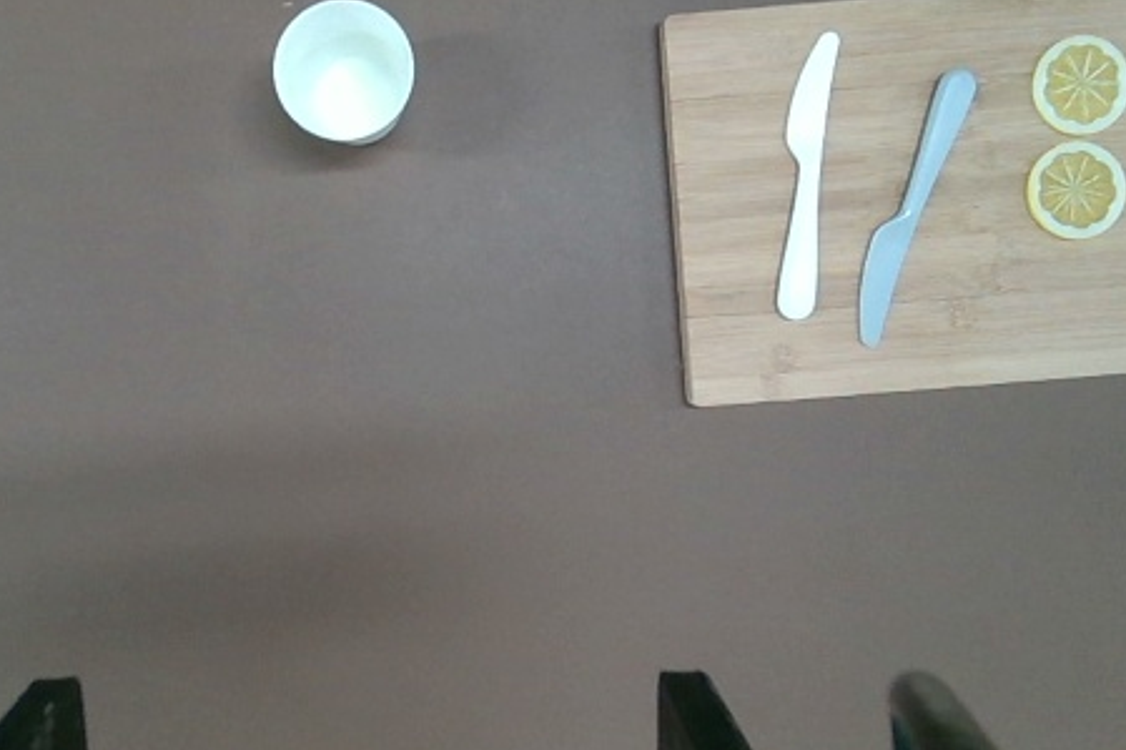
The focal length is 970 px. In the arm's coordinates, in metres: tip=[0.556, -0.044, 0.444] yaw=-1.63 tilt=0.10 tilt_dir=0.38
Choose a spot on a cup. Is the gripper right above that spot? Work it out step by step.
Cup: pixel (342, 61)
Where the gripper would land: (443, 412)
Error right in the picture ≈ -0.051 m
Error up in the picture ≈ 0.205 m
Picture right, in the arm's axes = (cos(yaw), sin(yaw)) = (cos(-1.63), sin(-1.63)) = (-0.059, -0.998)
Picture up, in the arm's axes = (-sin(yaw), cos(yaw)) = (0.998, -0.059)
Move = error right · picture right + error up · picture up = -0.051 · (-0.059, -0.998) + 0.205 · (0.998, -0.059) = (0.208, 0.039) m
New position = tip + move = (0.556, -0.044) + (0.208, 0.039) = (0.764, -0.005) m
Distance to move = √(0.208² + 0.039²) = 0.212 m
Lined up (within 0.02 m)? 0.212 ≥ 0.02, so no
